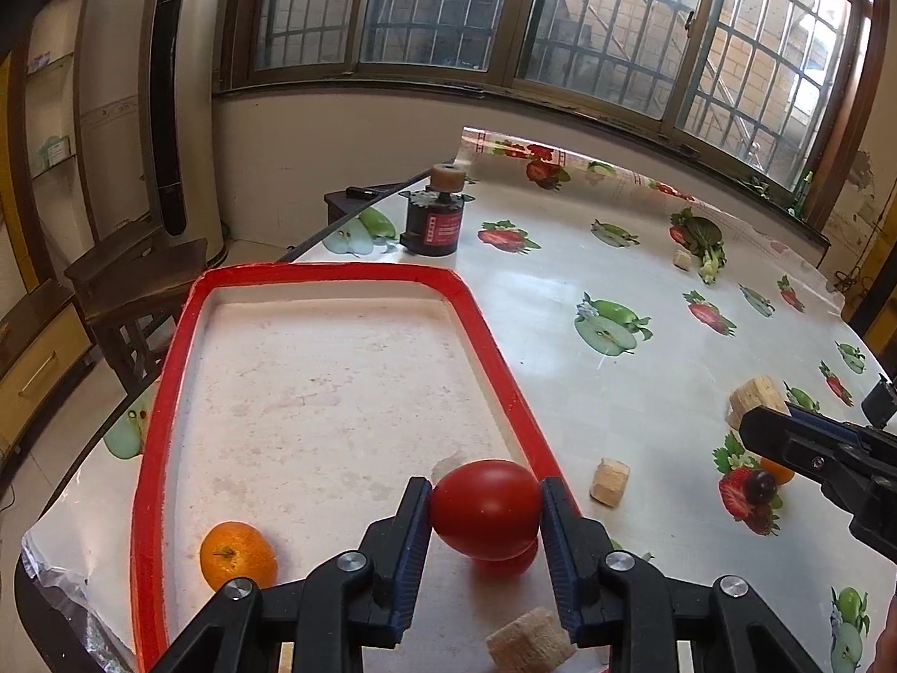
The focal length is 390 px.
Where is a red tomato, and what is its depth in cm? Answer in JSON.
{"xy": [488, 504], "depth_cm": 10.5}
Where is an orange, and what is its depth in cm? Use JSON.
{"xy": [236, 550], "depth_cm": 12.1}
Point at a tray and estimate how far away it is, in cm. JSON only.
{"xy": [313, 388], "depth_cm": 22.3}
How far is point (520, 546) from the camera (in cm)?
10.9
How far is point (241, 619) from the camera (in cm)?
5.5
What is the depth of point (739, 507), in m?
0.232
